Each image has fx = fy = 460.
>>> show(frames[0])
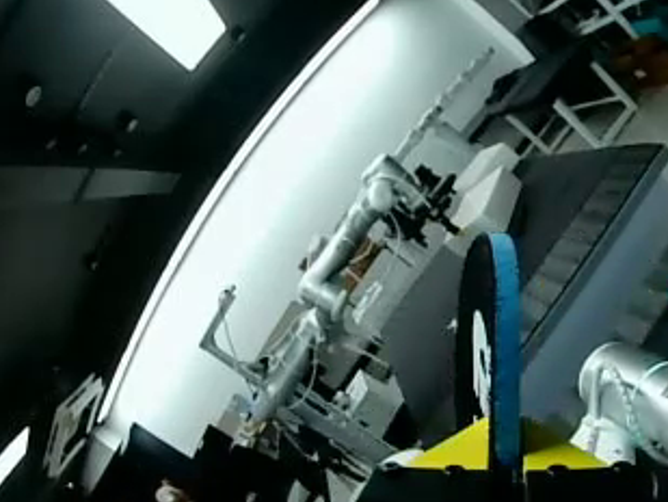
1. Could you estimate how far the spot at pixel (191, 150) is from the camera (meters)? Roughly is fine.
approximately 4.8 metres
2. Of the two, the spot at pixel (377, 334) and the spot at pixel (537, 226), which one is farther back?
the spot at pixel (377, 334)
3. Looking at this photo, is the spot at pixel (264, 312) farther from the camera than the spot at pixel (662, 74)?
yes
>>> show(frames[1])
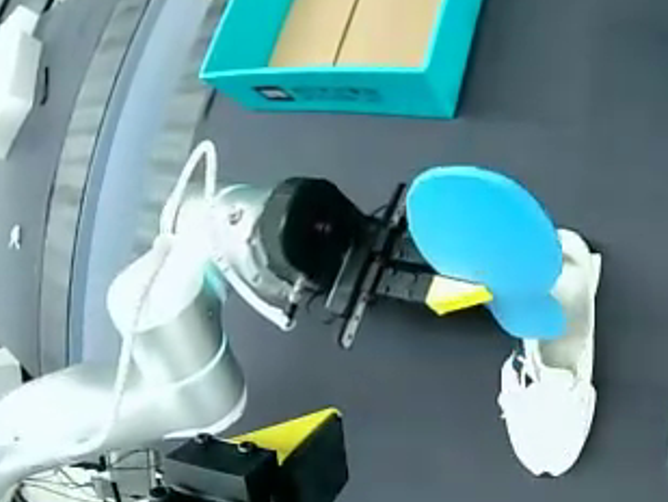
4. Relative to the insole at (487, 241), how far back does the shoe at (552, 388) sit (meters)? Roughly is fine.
approximately 0.2 metres
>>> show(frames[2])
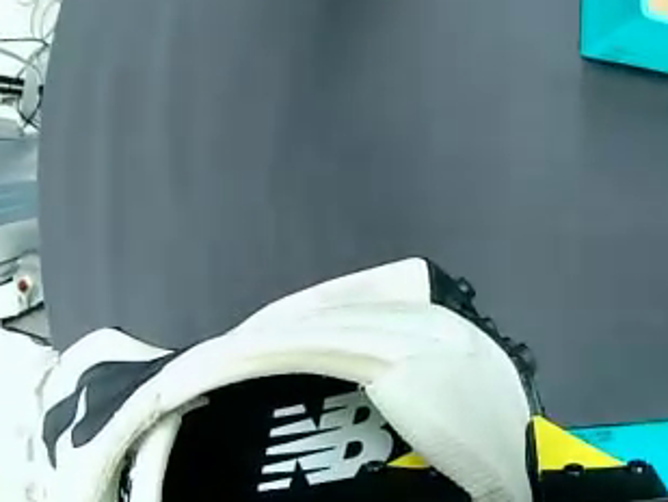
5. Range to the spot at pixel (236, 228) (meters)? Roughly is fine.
approximately 0.5 metres
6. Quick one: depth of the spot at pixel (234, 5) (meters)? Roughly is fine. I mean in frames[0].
approximately 3.8 metres
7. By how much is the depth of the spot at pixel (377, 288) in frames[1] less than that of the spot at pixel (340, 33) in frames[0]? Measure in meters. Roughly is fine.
4.1 metres
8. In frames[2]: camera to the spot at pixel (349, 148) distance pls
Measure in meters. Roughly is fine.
approximately 0.4 metres
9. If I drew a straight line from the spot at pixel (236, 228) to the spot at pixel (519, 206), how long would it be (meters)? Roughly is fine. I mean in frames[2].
approximately 0.3 metres
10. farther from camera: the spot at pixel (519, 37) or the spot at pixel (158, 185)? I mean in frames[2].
the spot at pixel (158, 185)
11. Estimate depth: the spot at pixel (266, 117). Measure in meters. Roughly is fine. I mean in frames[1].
approximately 0.7 metres
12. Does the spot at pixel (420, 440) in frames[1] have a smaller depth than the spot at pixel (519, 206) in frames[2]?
no
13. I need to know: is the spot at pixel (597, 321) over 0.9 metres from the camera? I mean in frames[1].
no
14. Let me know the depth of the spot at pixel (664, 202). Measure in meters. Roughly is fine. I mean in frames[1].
approximately 0.4 metres
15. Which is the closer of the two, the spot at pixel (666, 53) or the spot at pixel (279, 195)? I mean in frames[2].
the spot at pixel (666, 53)
